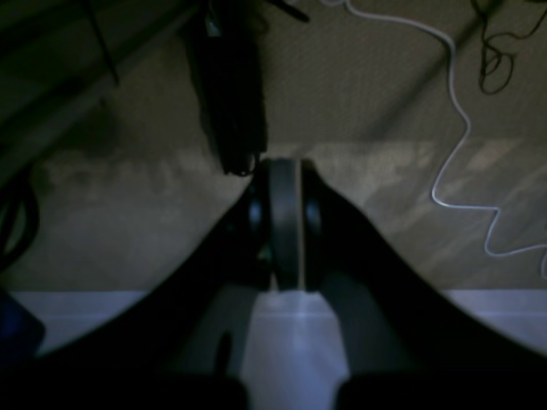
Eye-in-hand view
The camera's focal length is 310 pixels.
**Question:** Give the 3D distance separating pixel <356, 112> and pixel <508, 299>. I need it in cm. A rough figure will do. Spell it out.
**Answer:** Ninety-six centimetres

**Question:** How far back from the lens is pixel <444, 166> (cm)? A rough figure will do. Spell it out.
**Answer:** Seventy-four centimetres

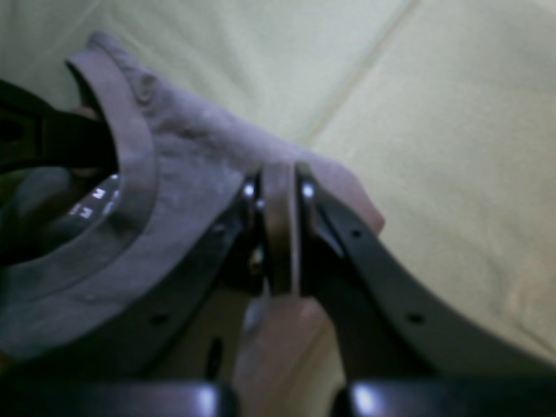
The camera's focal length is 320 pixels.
**Question:** Give the 3D distance separating pixel <552, 318> and pixel <475, 148>. I need it in cm. A rough figure will do. Spell it out.
**Answer:** Twelve centimetres

**Question:** How far back from the lens is pixel <552, 318> (cm)? A rough figure will do. Spell it out.
**Answer:** Eighteen centimetres

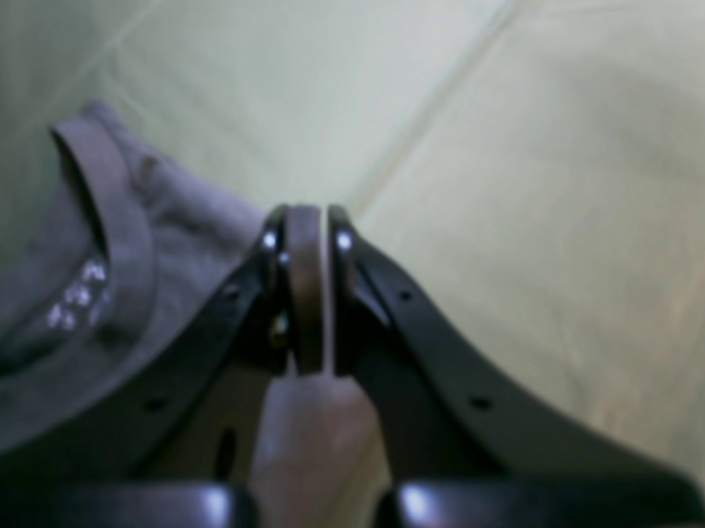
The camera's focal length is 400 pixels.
**Question:** Give the 3D distance separating pixel <46, 443> and pixel <205, 375>. I need it in cm. A rough figure will do. Spell it out.
**Answer:** Two centimetres

**Question:** How far back from the lens is pixel <187, 370> (cm)? A rough figure will do. Spell it out.
**Answer:** Six centimetres

